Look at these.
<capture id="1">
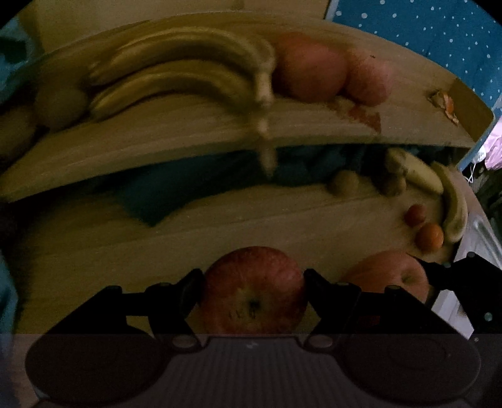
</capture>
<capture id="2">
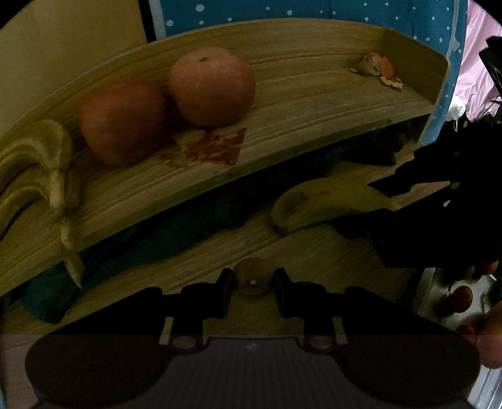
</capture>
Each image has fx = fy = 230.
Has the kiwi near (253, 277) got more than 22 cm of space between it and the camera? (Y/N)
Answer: N
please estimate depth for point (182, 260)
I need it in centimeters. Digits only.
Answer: 18.8
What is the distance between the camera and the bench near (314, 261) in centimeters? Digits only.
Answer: 18.2
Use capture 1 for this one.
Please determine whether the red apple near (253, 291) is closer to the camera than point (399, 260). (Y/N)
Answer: Y
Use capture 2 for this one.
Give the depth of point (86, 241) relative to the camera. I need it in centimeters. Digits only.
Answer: 13.0
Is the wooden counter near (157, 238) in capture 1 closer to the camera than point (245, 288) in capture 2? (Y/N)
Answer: N
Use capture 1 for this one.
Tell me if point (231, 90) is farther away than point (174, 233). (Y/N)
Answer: N
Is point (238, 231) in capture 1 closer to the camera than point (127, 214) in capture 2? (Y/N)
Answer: N
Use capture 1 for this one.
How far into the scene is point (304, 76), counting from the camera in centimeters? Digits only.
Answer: 16.0
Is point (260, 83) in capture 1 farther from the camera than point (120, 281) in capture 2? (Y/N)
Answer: N
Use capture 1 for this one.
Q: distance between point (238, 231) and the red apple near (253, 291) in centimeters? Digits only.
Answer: 8.8
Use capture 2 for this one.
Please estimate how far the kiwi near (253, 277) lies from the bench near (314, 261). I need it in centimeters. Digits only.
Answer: 6.1
